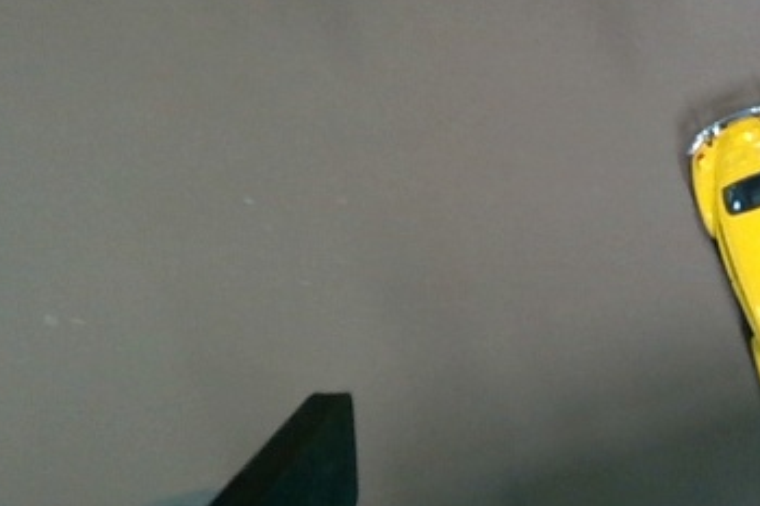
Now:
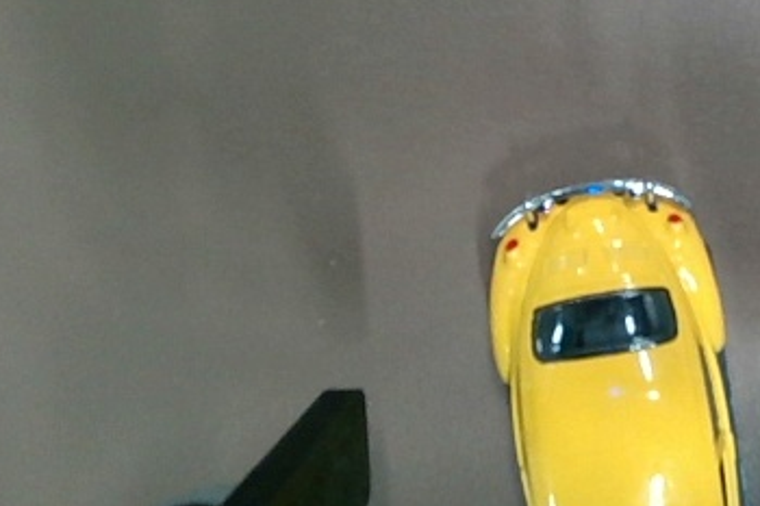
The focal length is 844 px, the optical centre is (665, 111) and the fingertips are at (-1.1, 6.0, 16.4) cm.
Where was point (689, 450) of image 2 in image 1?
out of view
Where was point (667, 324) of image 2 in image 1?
out of view
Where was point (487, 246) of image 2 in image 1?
[685, 161]
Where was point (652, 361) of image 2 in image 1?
out of view
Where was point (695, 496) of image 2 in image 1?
out of view
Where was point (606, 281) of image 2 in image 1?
[759, 166]
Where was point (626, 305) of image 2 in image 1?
out of view
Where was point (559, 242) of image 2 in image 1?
[727, 149]
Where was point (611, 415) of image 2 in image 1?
out of view
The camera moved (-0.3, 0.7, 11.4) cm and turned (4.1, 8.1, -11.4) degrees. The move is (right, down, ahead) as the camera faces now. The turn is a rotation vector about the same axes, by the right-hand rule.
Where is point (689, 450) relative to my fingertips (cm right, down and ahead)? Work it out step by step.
In image 1: out of view, so can't triangulate
Estimated depth ≈ 15.0 cm
Right of the camera = (x - centre x) × depth / focal length = (689 - 665) × 15.0 / 844 = 0.4 cm
Down from the camera = (y - centre y) × depth / focal length = (450 - 111) × 15.0 / 844 = 6.0 cm
Offset = (right, down, depth) - fingertips = (0.4, 6.0, 15.0) - (-1.1, 6.0, 16.4) = (1.5, 0.0, -1.4) cm
Between the fingers? yes
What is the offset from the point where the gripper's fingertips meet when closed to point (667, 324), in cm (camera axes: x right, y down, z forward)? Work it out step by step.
In image 1: out of view, so can't triangulate
Estimated depth ≈ 15.3 cm
Right of the camera = (x - centre x) × depth / focal length = (667 - 665) × 15.3 / 844 = 0.0 cm
Down from the camera = (y - centre y) × depth / focal length = (324 - 111) × 15.3 / 844 = 3.9 cm
Offset = (right, down, depth) - fingertips = (0.0, 3.9, 15.3) - (-1.1, 6.0, 16.4) = (1.1, -2.1, -1.1) cm
Between the fingers? no
